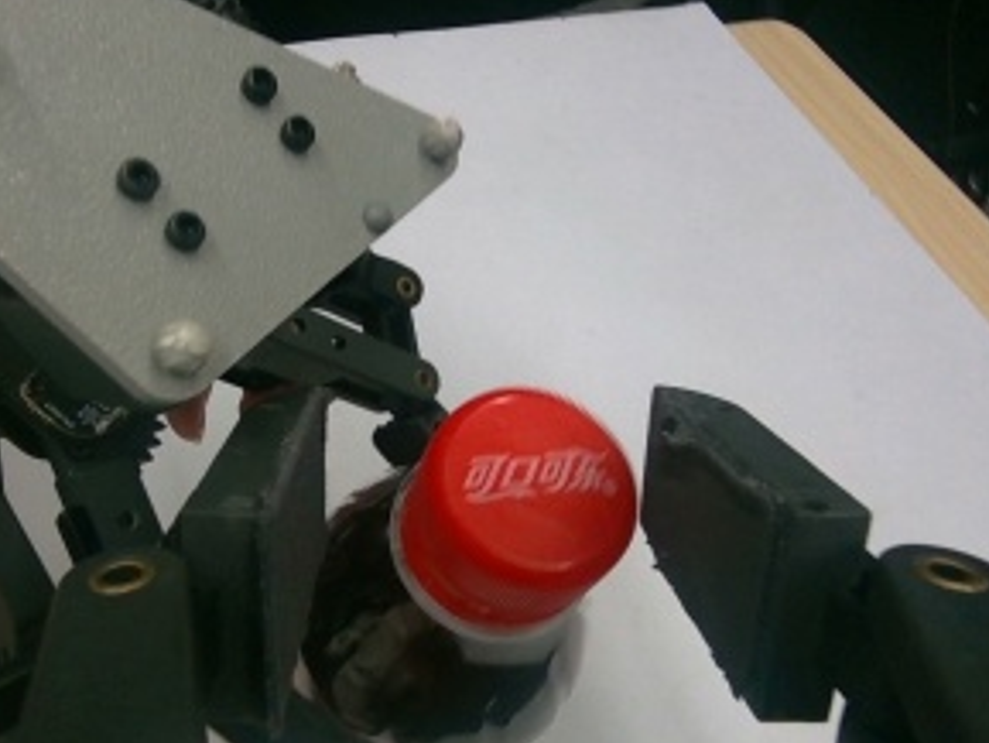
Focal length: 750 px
<question>How far should the jaws open to grab the red cap at (518, 508), in inches? Number only.</question>
<answer>1.4</answer>
